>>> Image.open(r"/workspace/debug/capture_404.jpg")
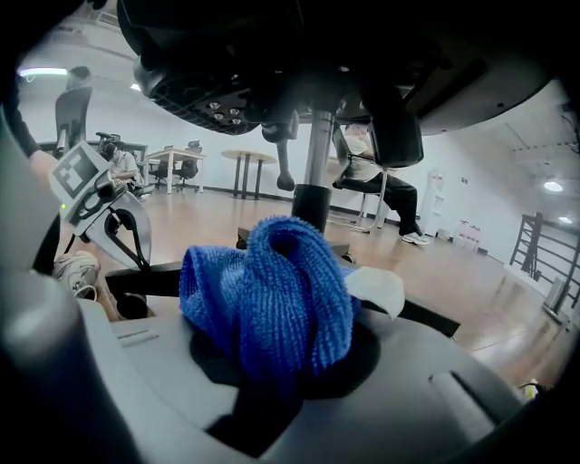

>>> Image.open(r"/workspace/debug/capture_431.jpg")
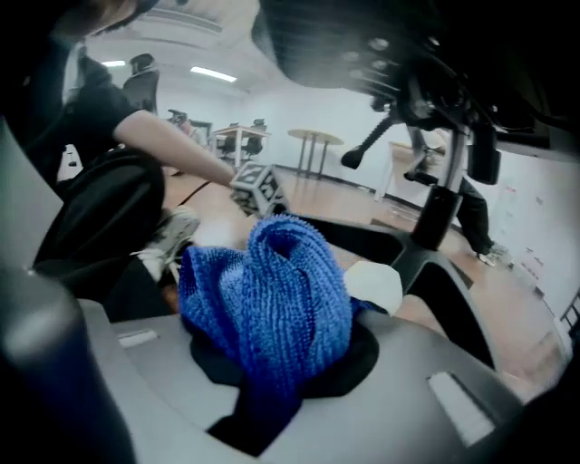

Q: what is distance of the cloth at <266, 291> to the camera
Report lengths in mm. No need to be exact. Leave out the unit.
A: 62
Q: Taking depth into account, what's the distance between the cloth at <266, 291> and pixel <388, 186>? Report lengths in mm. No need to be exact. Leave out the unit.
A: 2703
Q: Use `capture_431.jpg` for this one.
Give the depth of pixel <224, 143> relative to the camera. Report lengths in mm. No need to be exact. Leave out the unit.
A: 3084
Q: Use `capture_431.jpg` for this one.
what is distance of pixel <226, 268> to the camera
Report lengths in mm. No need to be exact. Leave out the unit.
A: 74
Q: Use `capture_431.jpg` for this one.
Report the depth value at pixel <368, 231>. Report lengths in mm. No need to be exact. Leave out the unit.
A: 202
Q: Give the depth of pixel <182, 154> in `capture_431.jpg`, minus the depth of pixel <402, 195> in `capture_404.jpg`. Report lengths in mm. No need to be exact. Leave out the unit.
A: -812
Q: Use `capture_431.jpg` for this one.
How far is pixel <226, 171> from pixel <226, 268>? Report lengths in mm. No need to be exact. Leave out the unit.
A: 285
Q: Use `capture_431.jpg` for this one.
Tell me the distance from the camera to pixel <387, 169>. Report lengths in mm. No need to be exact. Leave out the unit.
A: 1416
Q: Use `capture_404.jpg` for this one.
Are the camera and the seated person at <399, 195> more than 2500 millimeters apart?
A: no
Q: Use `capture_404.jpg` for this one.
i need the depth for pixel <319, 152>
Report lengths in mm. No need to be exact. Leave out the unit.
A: 153
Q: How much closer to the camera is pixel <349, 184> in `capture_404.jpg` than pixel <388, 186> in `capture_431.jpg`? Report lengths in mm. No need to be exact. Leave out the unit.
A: 844
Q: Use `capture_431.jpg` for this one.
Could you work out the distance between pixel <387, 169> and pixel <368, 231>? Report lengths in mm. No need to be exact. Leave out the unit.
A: 1808
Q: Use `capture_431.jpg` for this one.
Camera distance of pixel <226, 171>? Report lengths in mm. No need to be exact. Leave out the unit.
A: 289
